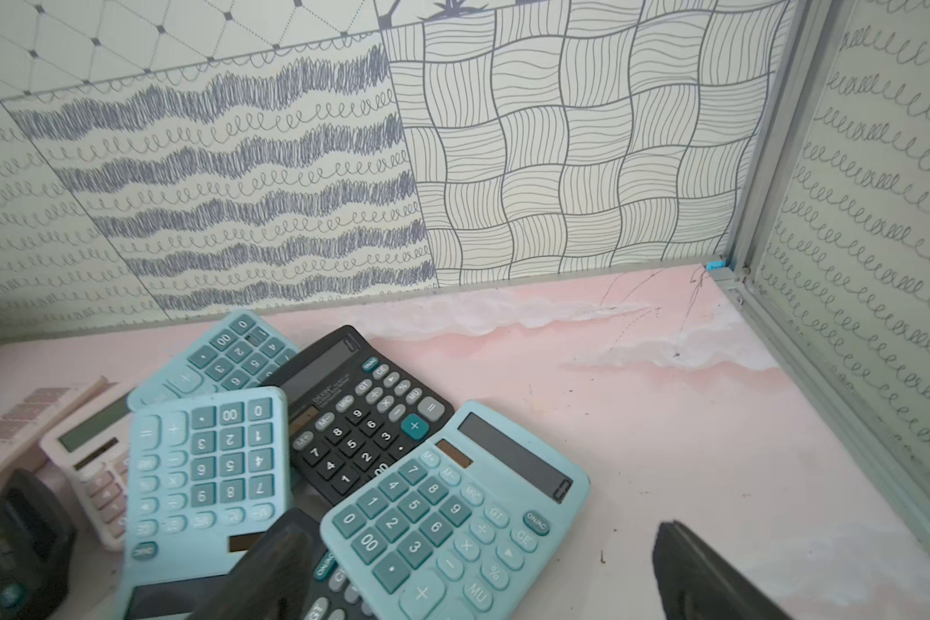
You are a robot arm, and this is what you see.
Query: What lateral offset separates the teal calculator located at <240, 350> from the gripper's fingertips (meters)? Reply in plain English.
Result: 0.22 meters to the left to line up with the teal calculator located at <240, 350>.
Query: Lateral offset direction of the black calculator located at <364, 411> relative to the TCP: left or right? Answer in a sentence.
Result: The answer is left.
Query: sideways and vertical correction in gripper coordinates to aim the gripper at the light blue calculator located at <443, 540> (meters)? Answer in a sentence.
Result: Aligning the claw with the light blue calculator located at <443, 540> in the gripper frame takes 0.02 meters to the left and 0.12 meters down.
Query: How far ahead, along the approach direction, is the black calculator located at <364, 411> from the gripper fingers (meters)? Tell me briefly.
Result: About 0.20 meters.
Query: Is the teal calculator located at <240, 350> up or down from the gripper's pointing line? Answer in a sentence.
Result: To aim directly at the teal calculator located at <240, 350>, the end effector must shift, in its own frame, down.
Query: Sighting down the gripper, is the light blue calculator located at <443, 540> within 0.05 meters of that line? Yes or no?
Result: No.
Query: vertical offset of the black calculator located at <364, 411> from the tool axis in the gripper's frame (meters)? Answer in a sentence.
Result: The gripper's vertical error to the black calculator located at <364, 411>, expressed in its own frame, is 0.12 meters down.
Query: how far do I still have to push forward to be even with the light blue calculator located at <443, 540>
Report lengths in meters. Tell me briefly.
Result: 0.09 meters.
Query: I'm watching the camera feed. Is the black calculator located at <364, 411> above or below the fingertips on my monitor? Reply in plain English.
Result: In the image, the black calculator located at <364, 411> is above the fingertips.
